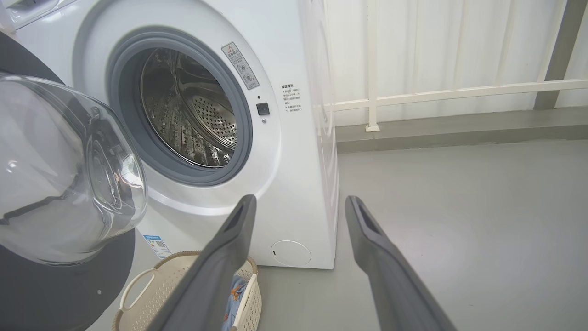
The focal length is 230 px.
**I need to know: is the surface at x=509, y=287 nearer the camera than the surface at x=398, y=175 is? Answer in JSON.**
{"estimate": true}

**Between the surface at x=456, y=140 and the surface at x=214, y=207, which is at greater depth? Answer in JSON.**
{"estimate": "surface at x=456, y=140"}

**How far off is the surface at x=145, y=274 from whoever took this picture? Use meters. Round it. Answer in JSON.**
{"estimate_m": 0.55}

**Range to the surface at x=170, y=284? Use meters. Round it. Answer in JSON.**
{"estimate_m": 0.59}

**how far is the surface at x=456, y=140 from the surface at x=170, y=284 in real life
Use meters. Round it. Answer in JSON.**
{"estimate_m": 1.31}

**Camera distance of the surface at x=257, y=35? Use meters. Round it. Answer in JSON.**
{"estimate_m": 0.35}

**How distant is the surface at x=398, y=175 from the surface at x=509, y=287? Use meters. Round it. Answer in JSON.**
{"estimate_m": 0.55}

